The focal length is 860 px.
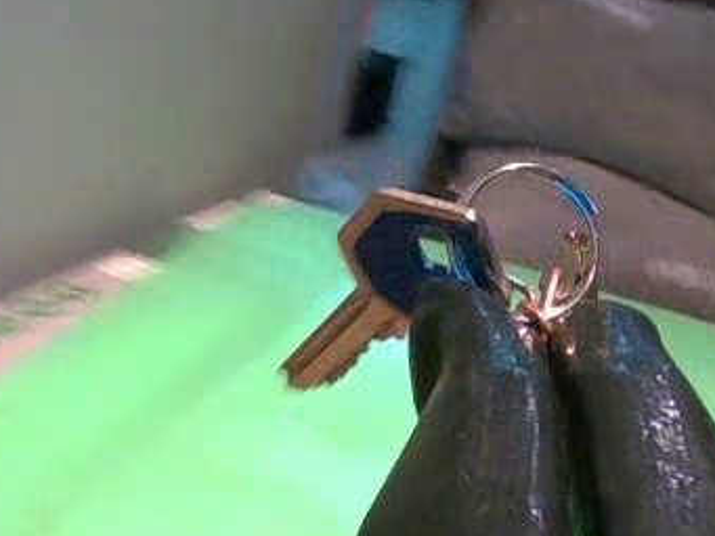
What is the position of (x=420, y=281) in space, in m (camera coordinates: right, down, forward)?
(0.009, 0.002, 0.114)

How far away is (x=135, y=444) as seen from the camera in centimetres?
45.0

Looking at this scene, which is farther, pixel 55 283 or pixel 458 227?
pixel 55 283

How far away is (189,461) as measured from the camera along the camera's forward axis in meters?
0.445

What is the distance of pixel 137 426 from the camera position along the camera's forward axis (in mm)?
464

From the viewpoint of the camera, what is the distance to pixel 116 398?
1.578 feet

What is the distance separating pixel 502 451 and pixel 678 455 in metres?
0.014

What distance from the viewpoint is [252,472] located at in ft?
1.461

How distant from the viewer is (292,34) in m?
0.831

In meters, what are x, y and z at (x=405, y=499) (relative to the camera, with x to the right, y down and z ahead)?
(0.004, 0.018, 0.066)

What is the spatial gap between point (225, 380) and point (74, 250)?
16.7 cm

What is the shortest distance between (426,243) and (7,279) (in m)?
0.501

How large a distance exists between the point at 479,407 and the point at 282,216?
712 millimetres

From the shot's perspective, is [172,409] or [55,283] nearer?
[172,409]

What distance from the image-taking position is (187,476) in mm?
435

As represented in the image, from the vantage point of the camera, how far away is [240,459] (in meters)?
0.452

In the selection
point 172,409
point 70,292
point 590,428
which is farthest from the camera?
point 70,292

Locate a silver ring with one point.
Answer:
(529,218)
